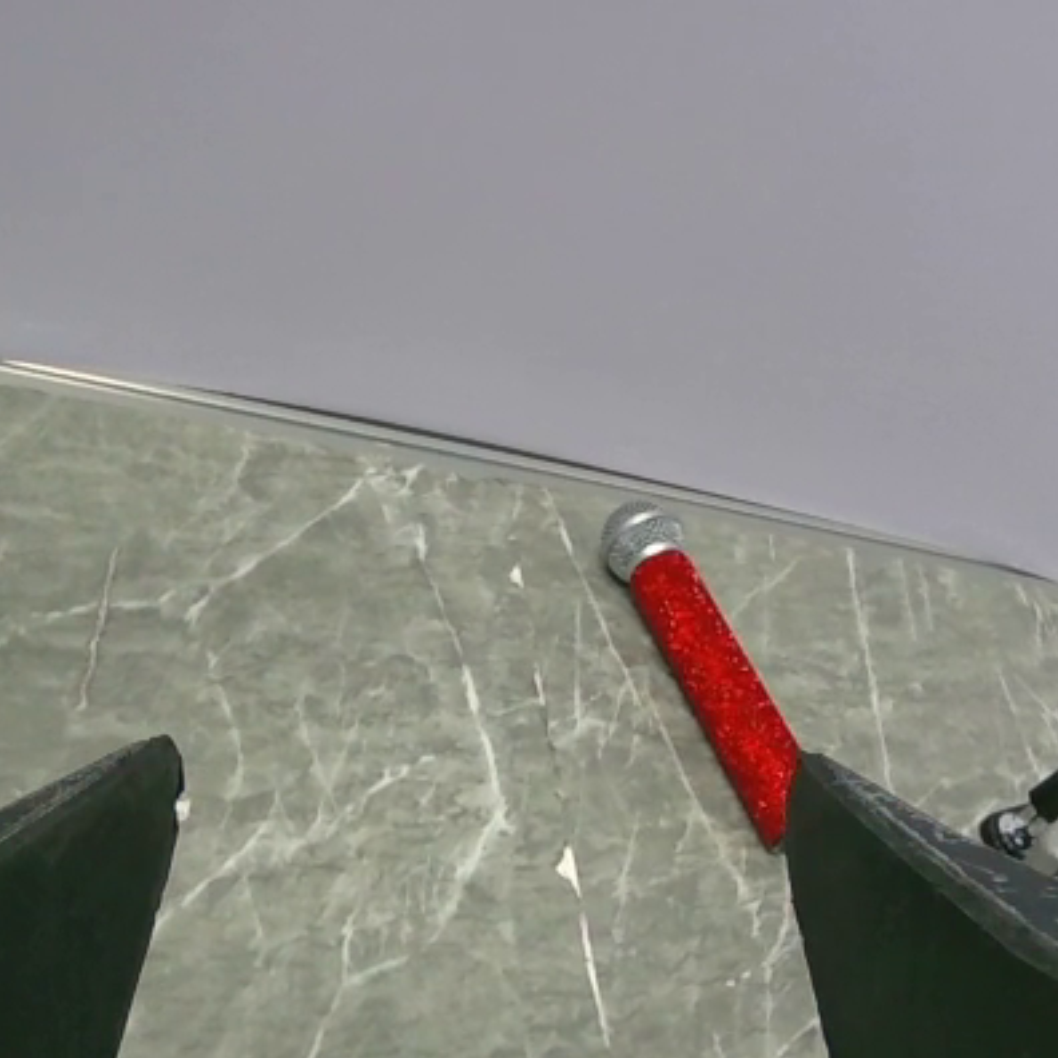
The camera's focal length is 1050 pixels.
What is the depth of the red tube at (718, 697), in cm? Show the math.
True size ≈ 3.9 cm
Opposite edges: (695, 710), (759, 676)
Size in the image = √((759 − 695)² + (710 − 676)²) = 72 px
Distance from the camera = focal length × true size ÷ size in the image = 1050 × 3.9 ÷ 72 = 56.9 cm
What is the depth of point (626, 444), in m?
0.727
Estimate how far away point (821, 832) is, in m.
0.130
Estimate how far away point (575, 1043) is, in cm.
43.4
